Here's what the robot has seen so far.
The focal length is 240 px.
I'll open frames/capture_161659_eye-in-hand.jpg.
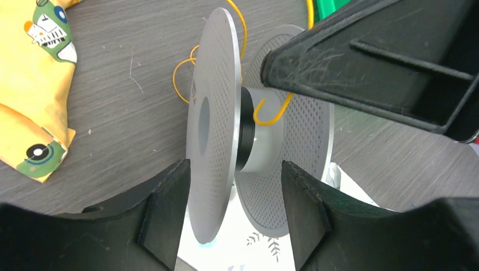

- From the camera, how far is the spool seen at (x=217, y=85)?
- About 165 millimeters.
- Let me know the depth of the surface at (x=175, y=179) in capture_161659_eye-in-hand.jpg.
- Around 113 millimeters.
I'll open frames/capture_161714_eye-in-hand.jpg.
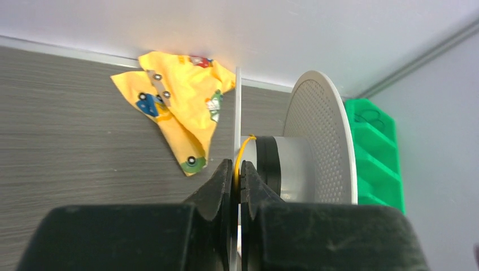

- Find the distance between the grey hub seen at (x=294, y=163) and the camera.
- Somewhere near 198 millimeters.
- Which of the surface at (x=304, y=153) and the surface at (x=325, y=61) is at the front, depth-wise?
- The surface at (x=304, y=153) is closer.
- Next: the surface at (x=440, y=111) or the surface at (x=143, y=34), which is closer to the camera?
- The surface at (x=143, y=34), by the look of it.
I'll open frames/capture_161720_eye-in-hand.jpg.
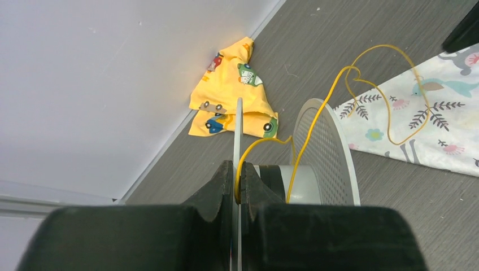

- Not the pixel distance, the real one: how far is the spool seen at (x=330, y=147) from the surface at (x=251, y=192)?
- That's roughly 94 millimeters.
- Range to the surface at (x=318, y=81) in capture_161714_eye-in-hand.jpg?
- Depth: 185 millimeters.
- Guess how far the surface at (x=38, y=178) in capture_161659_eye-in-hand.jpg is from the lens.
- I'd say 243 millimeters.
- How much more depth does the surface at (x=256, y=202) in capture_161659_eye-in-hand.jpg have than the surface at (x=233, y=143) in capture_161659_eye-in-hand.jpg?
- Around 96 millimeters, I think.
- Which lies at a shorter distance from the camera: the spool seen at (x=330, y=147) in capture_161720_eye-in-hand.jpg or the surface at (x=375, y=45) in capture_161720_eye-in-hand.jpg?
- That would be the spool seen at (x=330, y=147) in capture_161720_eye-in-hand.jpg.
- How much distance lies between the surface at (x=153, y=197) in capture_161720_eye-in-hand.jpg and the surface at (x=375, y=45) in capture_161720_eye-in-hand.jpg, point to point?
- Roughly 616 millimeters in a straight line.
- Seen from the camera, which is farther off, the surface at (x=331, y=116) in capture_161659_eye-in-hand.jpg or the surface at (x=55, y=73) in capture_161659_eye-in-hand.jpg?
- The surface at (x=55, y=73) in capture_161659_eye-in-hand.jpg is further away.
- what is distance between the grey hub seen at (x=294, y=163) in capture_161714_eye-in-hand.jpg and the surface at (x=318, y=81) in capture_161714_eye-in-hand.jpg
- The distance is about 67 millimeters.
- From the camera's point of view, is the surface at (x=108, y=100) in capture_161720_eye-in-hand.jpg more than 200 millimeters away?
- Yes
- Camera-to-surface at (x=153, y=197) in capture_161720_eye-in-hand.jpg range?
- It's 639 millimeters away.
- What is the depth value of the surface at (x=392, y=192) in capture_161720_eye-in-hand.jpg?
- Around 375 millimeters.
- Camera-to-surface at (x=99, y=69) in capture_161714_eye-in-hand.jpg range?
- It's about 483 millimeters away.
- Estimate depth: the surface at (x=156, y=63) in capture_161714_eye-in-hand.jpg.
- Estimated at 534 millimeters.
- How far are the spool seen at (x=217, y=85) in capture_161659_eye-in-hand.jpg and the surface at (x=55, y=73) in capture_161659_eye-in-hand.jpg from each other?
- Around 225 millimeters.
